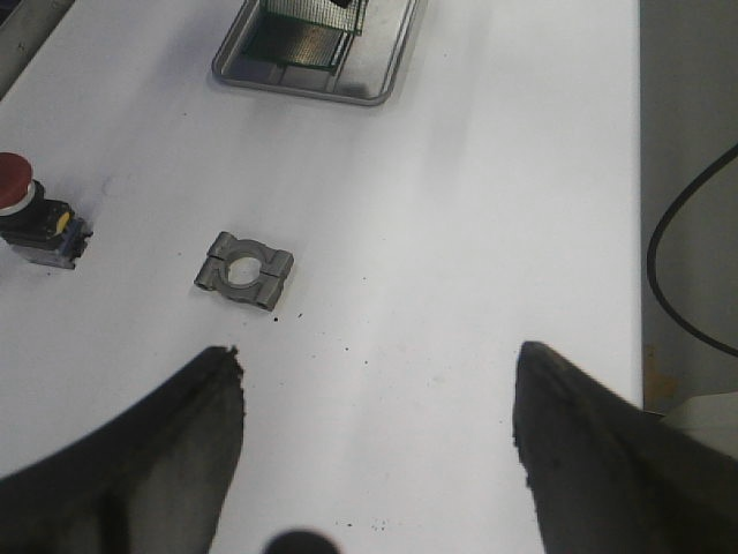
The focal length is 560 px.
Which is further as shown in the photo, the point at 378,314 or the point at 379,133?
the point at 379,133

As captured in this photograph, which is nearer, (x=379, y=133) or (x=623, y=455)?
(x=623, y=455)

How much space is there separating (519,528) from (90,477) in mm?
264

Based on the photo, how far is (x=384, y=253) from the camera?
14.41 inches

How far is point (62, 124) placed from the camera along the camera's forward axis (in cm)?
43.5

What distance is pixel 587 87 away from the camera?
430 mm

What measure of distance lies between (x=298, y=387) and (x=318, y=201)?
130 millimetres

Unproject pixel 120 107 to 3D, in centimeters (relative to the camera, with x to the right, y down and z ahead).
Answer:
(-19.3, -11.1, 44.1)

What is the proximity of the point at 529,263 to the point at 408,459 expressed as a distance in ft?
0.465

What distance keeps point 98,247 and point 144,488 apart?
1.107 feet

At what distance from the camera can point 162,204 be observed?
1.289 feet

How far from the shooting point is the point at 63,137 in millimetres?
427

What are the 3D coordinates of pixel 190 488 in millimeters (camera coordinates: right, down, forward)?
(-28, 38, 90)

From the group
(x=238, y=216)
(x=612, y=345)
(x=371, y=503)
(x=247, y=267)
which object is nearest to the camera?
(x=371, y=503)

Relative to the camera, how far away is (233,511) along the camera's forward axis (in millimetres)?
293

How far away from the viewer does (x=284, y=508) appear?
0.293 metres

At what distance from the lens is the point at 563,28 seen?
46.4 centimetres

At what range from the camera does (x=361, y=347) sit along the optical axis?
0.335m

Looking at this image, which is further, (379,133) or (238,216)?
(379,133)

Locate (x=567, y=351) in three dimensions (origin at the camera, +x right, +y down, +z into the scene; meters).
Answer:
(0.114, 0.058, 0.328)

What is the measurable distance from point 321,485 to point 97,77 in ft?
1.191

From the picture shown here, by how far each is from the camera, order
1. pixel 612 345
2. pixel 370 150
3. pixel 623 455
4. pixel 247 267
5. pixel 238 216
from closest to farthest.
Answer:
pixel 623 455 < pixel 612 345 < pixel 247 267 < pixel 238 216 < pixel 370 150
